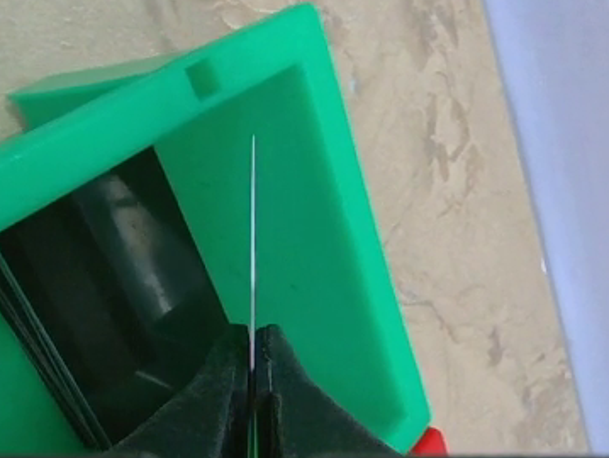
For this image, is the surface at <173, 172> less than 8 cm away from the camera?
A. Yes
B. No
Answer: B. No
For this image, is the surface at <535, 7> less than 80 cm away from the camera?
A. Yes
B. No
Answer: A. Yes
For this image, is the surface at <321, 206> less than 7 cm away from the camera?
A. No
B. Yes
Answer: A. No
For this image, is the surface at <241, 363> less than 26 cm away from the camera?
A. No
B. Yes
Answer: B. Yes
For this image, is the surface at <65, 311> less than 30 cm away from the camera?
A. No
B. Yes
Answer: B. Yes
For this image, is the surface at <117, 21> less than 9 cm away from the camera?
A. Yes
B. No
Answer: B. No
